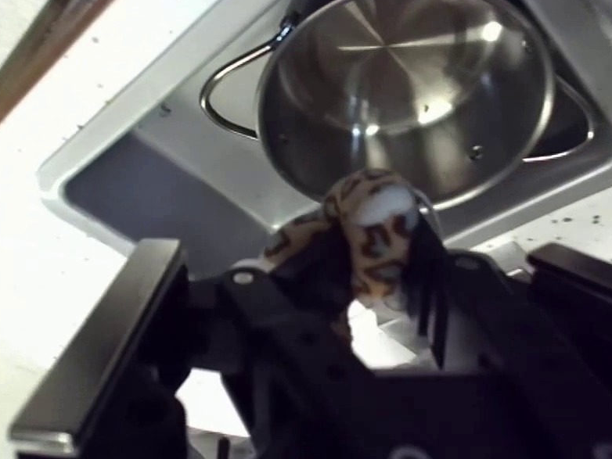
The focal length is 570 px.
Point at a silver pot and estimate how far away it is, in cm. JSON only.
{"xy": [401, 75], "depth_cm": 25.4}
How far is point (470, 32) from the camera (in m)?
0.229
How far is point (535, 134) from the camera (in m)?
0.251
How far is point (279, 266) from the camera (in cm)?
13.4
